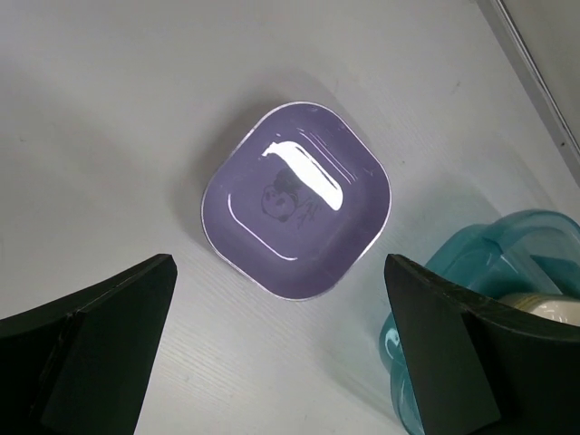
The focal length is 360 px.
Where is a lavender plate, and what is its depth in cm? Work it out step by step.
Location: (296, 204)
Edges: (241, 271), (354, 135)
Apparent span = sqrt((354 - 241)^2 + (271 - 135)^2) = 177 px
True span ≈ 14.3 cm
Depth = focal length * true span / apparent span = 360 * 14.3 / 177 = 29.1 cm
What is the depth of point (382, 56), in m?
0.316
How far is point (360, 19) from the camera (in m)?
0.302
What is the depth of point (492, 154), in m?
0.380
